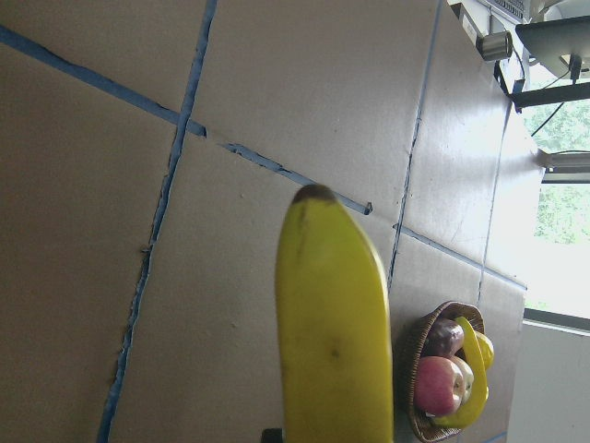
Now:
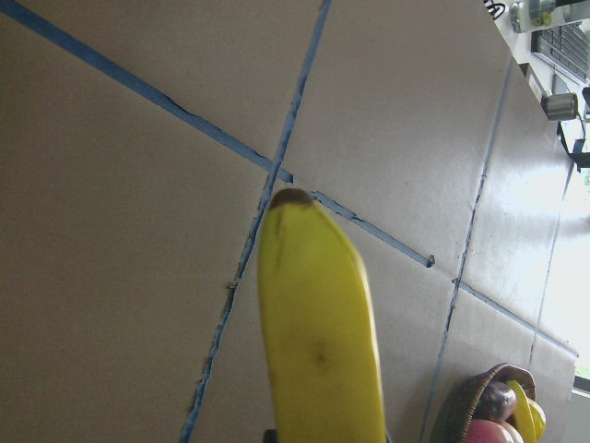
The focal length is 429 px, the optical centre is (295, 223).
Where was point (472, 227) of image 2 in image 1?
[410, 172]
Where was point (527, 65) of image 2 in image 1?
[460, 5]
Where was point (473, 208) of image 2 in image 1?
[409, 152]
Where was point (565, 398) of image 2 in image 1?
[516, 328]
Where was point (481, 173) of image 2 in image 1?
[416, 116]
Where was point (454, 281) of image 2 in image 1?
[394, 226]
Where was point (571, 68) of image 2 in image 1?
[507, 9]
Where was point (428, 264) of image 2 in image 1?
[365, 211]
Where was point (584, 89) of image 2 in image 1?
[517, 27]
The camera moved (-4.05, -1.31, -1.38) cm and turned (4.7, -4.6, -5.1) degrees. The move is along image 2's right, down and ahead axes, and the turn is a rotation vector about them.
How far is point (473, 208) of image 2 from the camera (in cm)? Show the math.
Same point in image 1: (409, 152)
Lens distortion: small
Corrected for the turn = (409, 152) rotated by (-4.7, 4.6, 5.1) degrees = (450, 198)
Shift in x = 450 - 473 = -23 px
Pixels from centre = 450 - 295 = 155 px
Depth = (focal length * move right - pixels from centre * move ahead) / shift = (429 * (-4.05) - 155 * (-1.38)) / (-23) = (-1737.45 - (-213.9)) / (-23) = -1523.55 / (-23) = 66.2 cm
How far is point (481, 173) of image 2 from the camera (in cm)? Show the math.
Same point in image 1: (416, 116)
Lens distortion: small
Corrected for the turn = (416, 116) rotated by (-4.7, 4.6, 5.1) degrees = (459, 163)
Shift in x = 459 - 481 = -22 px
Pixels from centre = 459 - 295 = 164 px
Depth = (focal length * move right - pixels from centre * move ahead) / shift = (429 * (-4.05) - 164 * (-1.38)) / (-22) = (-1737.45 - (-226.32)) / (-22) = -1511.13 / (-22) = 68.7 cm
